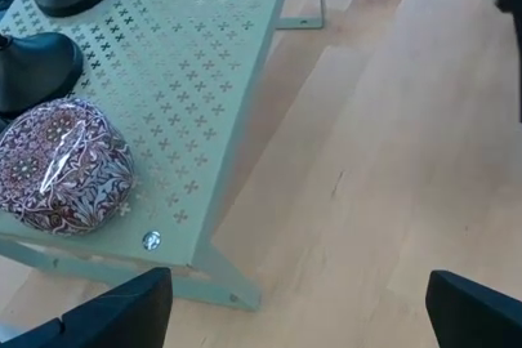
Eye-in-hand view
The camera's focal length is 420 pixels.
Estimate the distance from the fingertips to the pink patterned dome. The distance from the fingertips to the pink patterned dome is 4.9 inches.
